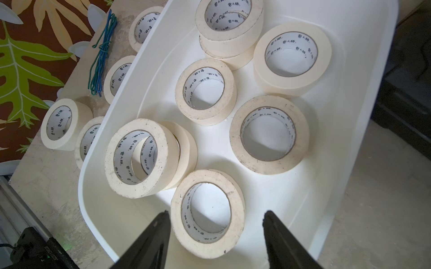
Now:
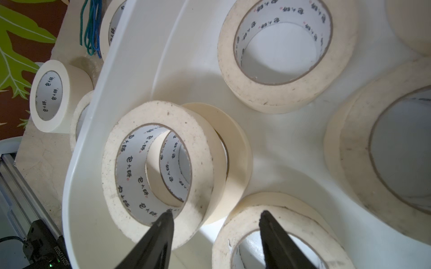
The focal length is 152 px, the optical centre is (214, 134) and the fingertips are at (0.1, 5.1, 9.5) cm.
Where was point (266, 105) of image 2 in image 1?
[198, 119]
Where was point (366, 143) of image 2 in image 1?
[239, 133]
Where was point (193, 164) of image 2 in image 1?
[158, 147]
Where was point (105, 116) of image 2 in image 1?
[110, 128]
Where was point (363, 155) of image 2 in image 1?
[238, 139]
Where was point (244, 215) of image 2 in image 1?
[188, 178]
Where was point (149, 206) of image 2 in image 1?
[133, 180]
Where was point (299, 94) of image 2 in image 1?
[212, 113]
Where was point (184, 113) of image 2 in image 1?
[154, 123]
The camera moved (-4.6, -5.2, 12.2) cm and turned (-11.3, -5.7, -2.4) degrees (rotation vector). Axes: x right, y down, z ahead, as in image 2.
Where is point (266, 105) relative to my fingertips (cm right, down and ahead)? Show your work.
Same point in image 1: (198, 119)
Lens distortion: small
With the camera's turn undone = (198, 119) rotated by (11.3, 5.7, 2.4) degrees = (214, 87)
Parallax in x = 214 - 266 = -52 px
Pixels from centre = 214 - 214 = 0 px
Depth = (focal length * move right - pixels from centre * move ahead) / parallax = (152 * (-4.6) - 0 * 12.2) / (-52) = (-699.2 - 0) / (-52) = -699.2 / (-52) = 13.4 cm
Right of the camera ≈ 4.6 cm
Down from the camera ≈ -2.4 cm
Offset = (right, down, depth) - fingertips = (4.6, -2.4, 13.4) - (0.1, 5.1, 9.5) = (4.5, -7.5, 3.9) cm
If I closed now, would that point be between the fingertips? no
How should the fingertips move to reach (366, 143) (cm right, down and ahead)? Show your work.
Same point in image 1: (239, 133)
Lens distortion: small
With the camera's turn undone = (239, 133) rotated by (11.3, 5.7, 2.4) degrees = (256, 104)
Parallax in x = 256 - 366 = -110 px
Pixels from centre = 256 - 214 = 42 px
Depth = (focal length * move right - pixels from centre * move ahead) / parallax = (152 * (-4.6) - 42 * 12.2) / (-110) = (-699.2 - 512.4) / (-110) = -1211.6 / (-110) = 11.0 cm
Right of the camera = (x - centre x) * depth / focal length = (366 - 214) * 11.0 / 152 = 11.0 cm
Down from the camera = (y - centre y) * depth / focal length = (143 - 134) * 11.0 / 152 = 0.7 cm
Offset = (right, down, depth) - fingertips = (11.0, 0.7, 11.0) - (0.1, 5.1, 9.5) = (10.9, -4.4, 1.5) cm
If I closed now, would that point be between the fingertips? no
